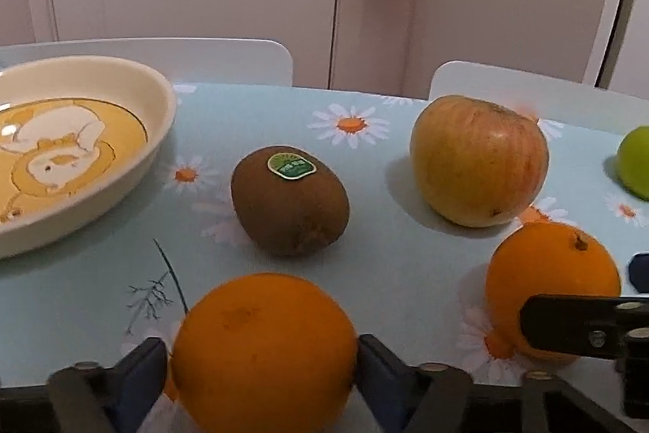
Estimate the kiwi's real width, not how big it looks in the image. 48 mm
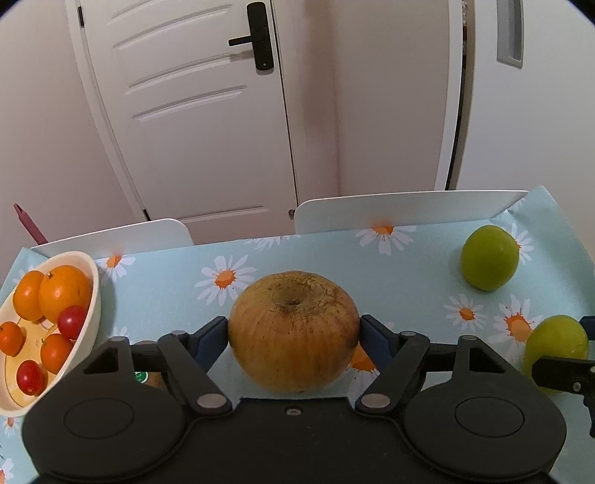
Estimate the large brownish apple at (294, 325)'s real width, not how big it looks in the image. 66 mm
